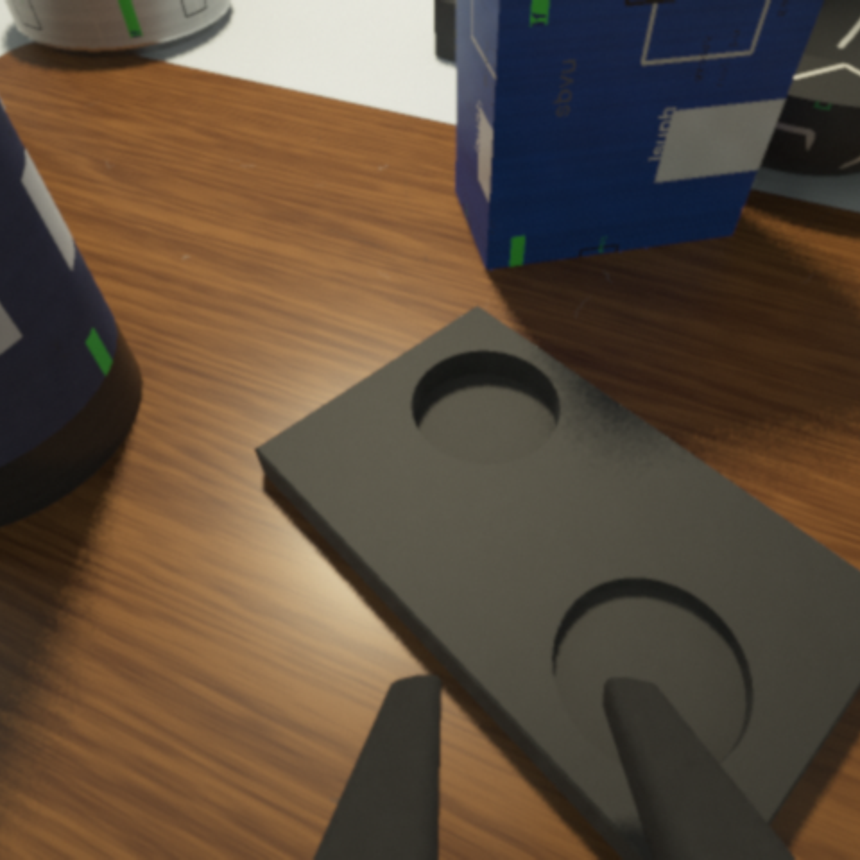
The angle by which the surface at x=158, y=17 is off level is 90°.
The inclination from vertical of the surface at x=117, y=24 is 0°.
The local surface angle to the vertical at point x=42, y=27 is 0°.
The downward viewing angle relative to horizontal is 52°.
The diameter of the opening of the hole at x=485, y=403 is 3 cm.
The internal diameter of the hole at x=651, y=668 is 3 cm.
